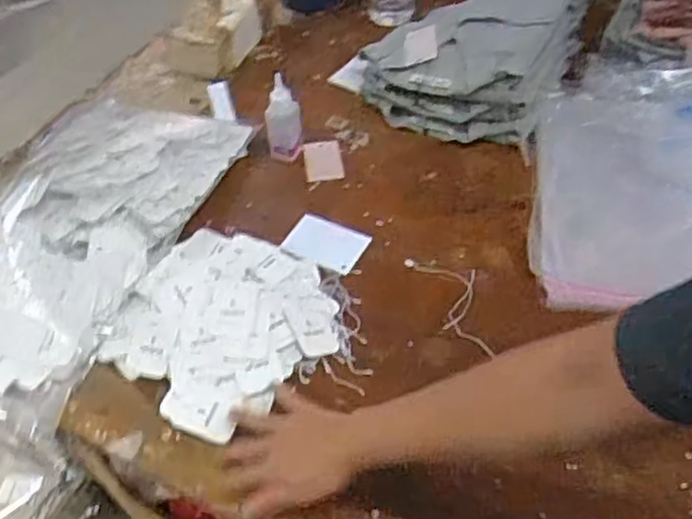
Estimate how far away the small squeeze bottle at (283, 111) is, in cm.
101.3
